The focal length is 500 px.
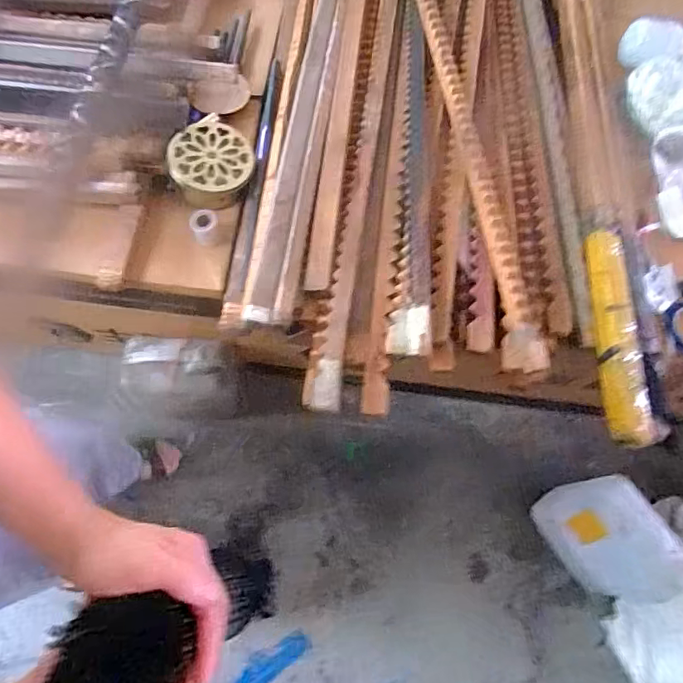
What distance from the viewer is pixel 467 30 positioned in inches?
37.62

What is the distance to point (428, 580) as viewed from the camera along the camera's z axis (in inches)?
42.93

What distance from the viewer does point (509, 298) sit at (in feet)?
2.365

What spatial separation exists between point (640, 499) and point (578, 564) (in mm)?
178

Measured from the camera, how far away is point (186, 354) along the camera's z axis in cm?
93.6

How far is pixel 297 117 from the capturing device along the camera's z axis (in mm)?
915

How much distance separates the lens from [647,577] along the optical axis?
92.2 cm

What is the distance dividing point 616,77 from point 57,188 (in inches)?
45.62

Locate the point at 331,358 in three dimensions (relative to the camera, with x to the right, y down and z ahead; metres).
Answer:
(-0.015, 0.021, 0.703)

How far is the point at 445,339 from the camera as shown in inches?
28.84

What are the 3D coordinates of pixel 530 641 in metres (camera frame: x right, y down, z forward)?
(0.364, 0.576, 1.052)

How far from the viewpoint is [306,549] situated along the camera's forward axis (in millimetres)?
1101

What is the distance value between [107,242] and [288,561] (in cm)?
73.2

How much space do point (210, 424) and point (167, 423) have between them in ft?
0.308

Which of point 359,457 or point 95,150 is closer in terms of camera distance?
point 95,150

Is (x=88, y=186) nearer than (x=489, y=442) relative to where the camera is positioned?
Yes

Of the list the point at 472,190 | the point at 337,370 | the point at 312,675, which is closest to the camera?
the point at 337,370

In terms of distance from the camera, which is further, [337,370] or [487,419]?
[487,419]

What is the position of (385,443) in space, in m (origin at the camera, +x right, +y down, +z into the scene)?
(0.100, 0.232, 1.197)

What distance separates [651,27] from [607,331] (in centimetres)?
73.8

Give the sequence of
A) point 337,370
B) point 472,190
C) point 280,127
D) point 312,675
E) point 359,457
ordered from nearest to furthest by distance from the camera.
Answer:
point 337,370 < point 472,190 < point 280,127 < point 312,675 < point 359,457

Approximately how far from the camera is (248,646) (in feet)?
3.336

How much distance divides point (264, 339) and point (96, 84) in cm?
52.8
